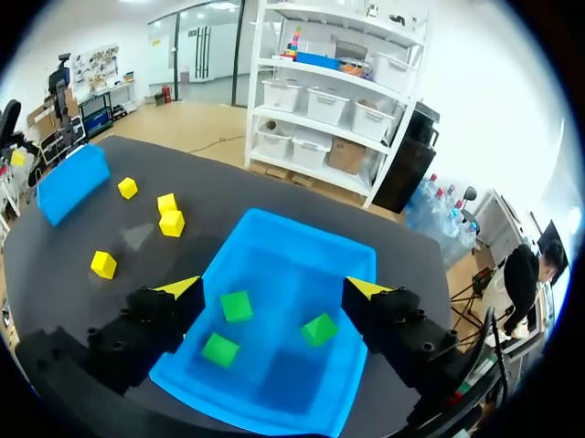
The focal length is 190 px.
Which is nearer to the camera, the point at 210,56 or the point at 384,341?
the point at 384,341

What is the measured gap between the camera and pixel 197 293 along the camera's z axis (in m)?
0.10

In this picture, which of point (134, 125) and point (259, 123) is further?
point (134, 125)

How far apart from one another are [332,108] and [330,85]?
1.478 feet

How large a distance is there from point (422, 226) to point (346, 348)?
139.8cm

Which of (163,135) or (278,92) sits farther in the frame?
(163,135)

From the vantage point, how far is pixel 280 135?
1.38m

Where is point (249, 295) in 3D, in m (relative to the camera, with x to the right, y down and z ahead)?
(-0.040, 0.105, 0.228)

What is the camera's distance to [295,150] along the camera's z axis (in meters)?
1.43

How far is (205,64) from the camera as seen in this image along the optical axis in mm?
2394

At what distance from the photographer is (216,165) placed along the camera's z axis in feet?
1.39

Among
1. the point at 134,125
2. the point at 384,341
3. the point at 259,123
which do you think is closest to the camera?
the point at 384,341

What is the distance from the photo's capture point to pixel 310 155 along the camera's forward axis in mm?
1411

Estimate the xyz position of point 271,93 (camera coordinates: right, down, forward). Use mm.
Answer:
(-64, -870, 1214)

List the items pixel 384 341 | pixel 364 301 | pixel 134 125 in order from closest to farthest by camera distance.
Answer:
pixel 384 341 → pixel 364 301 → pixel 134 125

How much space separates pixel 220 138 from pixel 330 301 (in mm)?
2152

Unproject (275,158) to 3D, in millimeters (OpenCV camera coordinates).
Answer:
(-42, -447, 1541)

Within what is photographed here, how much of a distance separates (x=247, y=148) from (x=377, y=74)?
117.5 cm

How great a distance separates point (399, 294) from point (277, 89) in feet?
4.71

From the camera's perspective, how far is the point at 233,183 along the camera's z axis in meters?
0.38

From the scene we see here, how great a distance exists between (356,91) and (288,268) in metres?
1.64

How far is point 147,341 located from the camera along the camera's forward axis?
1.72 inches

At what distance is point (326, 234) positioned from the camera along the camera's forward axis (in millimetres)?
231
